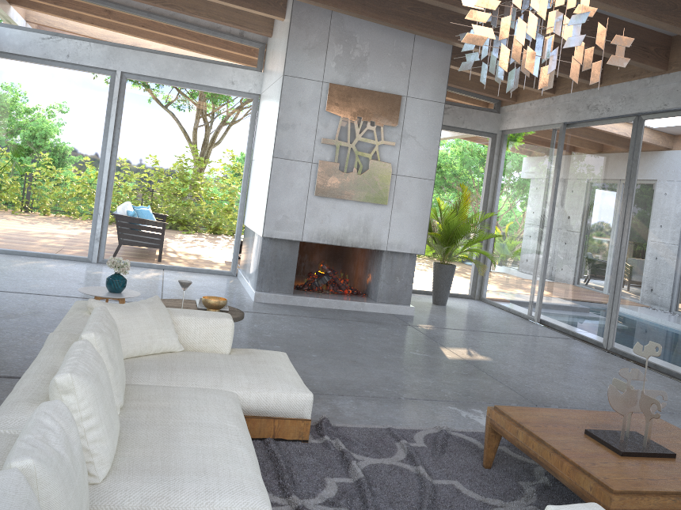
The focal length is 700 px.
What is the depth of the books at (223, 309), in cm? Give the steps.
Edges: (196, 303), (228, 307)
True span ~ 24.1 cm
Span in the image = sqrt((228 - 196)**2 + (307 - 303)**2) = 32 px
Distance from the camera = focal length * true span / span in the image = 700 * 24.1 / 32 = 527.2 cm
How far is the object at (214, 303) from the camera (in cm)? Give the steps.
Edges: (201, 302), (227, 304)
True span ~ 17.8 cm
Span in the image = sqrt((227 - 201)**2 + (304 - 302)**2) = 26 px
Distance from the camera = focal length * true span / span in the image = 700 * 17.8 / 26 = 479.2 cm
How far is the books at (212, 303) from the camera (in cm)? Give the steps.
Edges: (197, 302), (227, 304)
True span ~ 22.1 cm
Span in the image = sqrt((227 - 197)**2 + (304 - 302)**2) = 30 px
Distance from the camera = focal length * true span / span in the image = 700 * 22.1 / 30 = 515.7 cm
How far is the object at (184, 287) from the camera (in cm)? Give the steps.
Edges: (179, 279), (182, 308)
True span ~ 19.7 cm
Span in the image = sqrt((182 - 179)**2 + (308 - 279)**2) = 29 px
Distance from the camera = focal length * true span / span in the image = 700 * 19.7 / 29 = 475.5 cm
